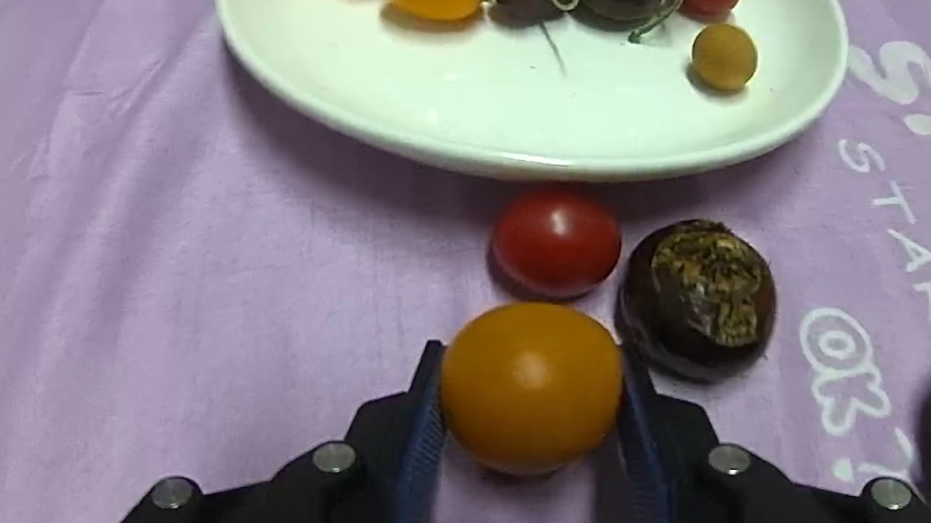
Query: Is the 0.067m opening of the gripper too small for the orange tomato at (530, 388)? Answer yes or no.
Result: No.
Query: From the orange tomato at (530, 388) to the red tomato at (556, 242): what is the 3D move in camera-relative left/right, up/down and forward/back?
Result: 0.01m right, then 0.02m up, then 0.04m forward.
